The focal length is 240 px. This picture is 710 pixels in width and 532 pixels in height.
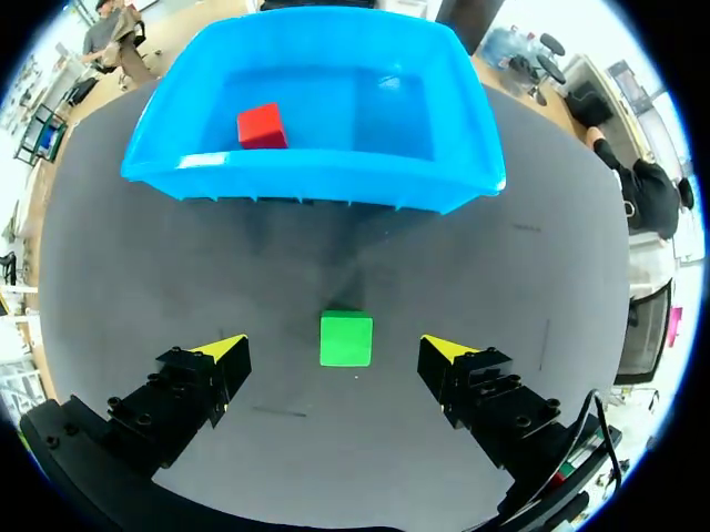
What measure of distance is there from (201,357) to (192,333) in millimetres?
115

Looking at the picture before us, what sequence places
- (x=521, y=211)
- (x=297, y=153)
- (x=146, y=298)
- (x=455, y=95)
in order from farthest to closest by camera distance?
(x=521, y=211) → (x=146, y=298) → (x=455, y=95) → (x=297, y=153)

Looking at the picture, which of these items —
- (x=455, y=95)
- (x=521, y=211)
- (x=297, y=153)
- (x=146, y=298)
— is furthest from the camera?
(x=521, y=211)

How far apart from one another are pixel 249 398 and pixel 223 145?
0.206m

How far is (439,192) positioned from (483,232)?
76 mm

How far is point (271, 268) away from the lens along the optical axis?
0.522 feet

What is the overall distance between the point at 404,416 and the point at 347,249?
140 millimetres

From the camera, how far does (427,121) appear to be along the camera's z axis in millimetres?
172

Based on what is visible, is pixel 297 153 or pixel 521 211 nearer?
pixel 297 153

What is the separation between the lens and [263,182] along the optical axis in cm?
12.7

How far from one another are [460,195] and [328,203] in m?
0.090

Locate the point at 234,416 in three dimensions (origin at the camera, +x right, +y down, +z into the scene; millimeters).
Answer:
(-88, 130, 146)

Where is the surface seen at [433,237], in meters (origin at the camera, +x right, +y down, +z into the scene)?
(0.068, -0.015, 0.166)

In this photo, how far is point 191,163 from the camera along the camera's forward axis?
0.298ft

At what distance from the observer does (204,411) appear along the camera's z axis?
0.054m

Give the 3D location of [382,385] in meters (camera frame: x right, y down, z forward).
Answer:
(0.029, 0.094, 0.154)

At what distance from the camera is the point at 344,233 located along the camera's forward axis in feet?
0.537

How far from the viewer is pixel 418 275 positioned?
0.163 metres

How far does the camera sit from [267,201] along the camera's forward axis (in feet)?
0.537

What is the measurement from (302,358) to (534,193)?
26.6 cm

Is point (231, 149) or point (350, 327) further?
point (231, 149)

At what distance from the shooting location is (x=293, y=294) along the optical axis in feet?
0.519
